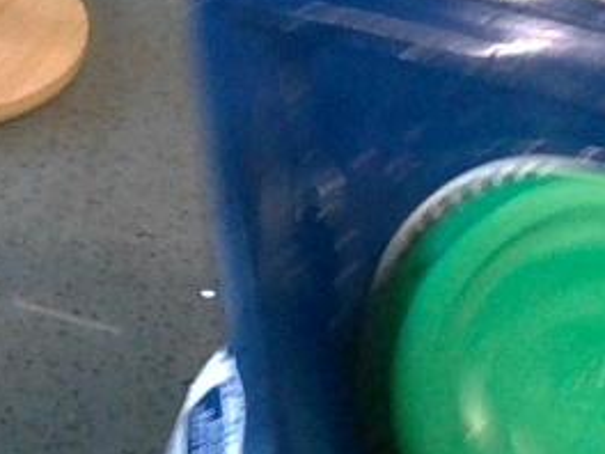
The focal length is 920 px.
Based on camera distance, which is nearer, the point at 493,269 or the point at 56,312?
the point at 493,269

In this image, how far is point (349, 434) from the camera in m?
0.07

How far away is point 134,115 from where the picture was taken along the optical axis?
0.36 metres

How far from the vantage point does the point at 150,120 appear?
356 mm

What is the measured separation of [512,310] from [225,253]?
0.02 meters

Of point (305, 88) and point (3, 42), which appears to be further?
point (3, 42)

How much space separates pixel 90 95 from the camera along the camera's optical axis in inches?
14.11

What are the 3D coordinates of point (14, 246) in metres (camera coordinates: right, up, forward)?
(-0.090, -0.007, 0.292)

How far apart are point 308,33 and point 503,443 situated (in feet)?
0.11

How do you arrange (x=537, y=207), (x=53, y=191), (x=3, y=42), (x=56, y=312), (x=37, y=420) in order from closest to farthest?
(x=537, y=207) < (x=37, y=420) < (x=56, y=312) < (x=53, y=191) < (x=3, y=42)

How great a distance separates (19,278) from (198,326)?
0.06 metres

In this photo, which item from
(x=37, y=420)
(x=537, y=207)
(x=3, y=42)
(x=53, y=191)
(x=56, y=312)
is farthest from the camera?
(x=3, y=42)

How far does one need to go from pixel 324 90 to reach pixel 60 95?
0.979ft

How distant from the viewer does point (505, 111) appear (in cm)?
7.3

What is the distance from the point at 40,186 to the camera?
315 mm

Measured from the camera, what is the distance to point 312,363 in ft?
0.23

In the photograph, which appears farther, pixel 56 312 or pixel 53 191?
pixel 53 191

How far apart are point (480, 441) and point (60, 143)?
0.29 metres

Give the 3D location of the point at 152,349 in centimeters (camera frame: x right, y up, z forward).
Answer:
(-4.5, -3.7, 27.5)

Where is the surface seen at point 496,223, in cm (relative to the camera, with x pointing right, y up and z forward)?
(1.4, 0.0, 6.5)

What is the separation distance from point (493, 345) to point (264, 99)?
26 mm

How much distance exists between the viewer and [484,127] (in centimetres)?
7.3

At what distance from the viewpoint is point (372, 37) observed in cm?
7.2
